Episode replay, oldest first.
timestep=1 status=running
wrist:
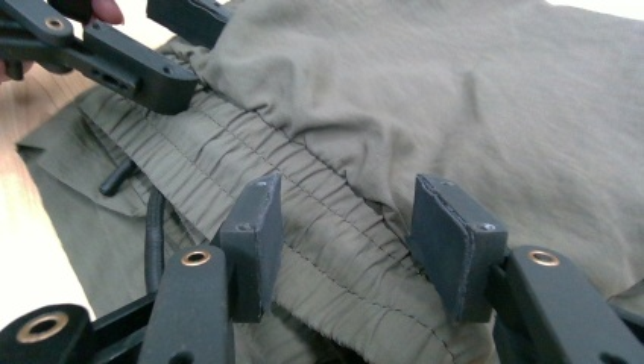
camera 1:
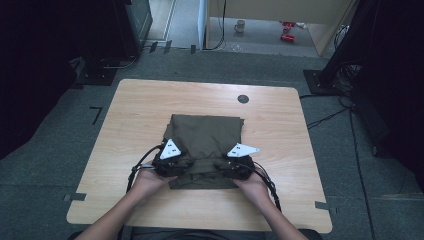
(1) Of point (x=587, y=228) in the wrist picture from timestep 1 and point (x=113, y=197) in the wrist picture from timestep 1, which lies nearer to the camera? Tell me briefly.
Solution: Point (x=587, y=228) in the wrist picture from timestep 1 is nearer the lens.
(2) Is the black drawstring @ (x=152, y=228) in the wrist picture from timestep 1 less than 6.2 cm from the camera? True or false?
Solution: false
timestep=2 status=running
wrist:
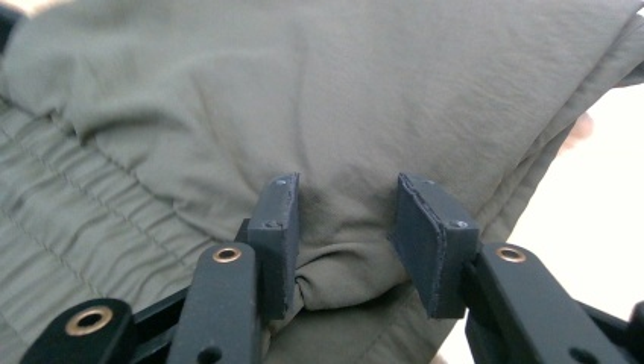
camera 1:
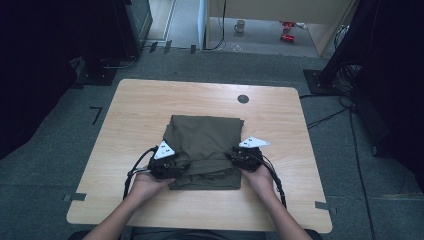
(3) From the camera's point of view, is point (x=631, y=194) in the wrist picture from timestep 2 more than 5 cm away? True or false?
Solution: true
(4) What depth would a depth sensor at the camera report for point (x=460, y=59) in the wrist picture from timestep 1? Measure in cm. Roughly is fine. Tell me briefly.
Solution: The camera is 17 cm from point (x=460, y=59) in the wrist picture from timestep 1.
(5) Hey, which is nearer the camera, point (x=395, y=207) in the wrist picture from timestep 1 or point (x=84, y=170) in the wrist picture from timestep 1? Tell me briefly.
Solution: Point (x=395, y=207) in the wrist picture from timestep 1 sits closer.
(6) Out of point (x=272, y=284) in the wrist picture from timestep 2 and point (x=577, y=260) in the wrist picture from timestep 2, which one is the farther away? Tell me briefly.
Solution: I'd go with point (x=577, y=260) in the wrist picture from timestep 2.
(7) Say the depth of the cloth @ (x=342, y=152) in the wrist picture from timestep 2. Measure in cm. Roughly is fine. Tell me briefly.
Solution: 11 cm.
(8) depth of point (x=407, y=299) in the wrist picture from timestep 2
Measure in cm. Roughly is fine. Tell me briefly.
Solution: Close to 9 cm.
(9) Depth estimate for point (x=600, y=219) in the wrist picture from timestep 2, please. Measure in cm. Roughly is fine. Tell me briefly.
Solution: 11 cm from the camera.
